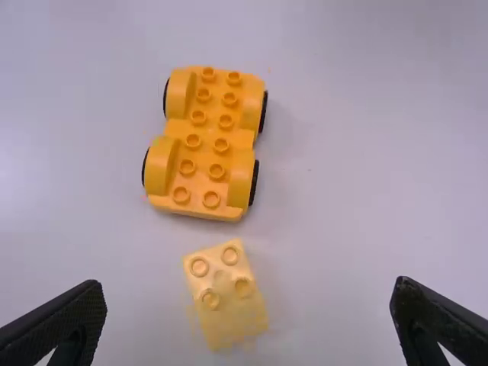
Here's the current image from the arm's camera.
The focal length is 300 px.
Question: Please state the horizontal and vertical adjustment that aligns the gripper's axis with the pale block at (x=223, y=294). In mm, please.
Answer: left: 11 millimeters and down: 40 millimeters

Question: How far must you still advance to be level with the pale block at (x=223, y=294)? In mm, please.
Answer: 39 millimeters

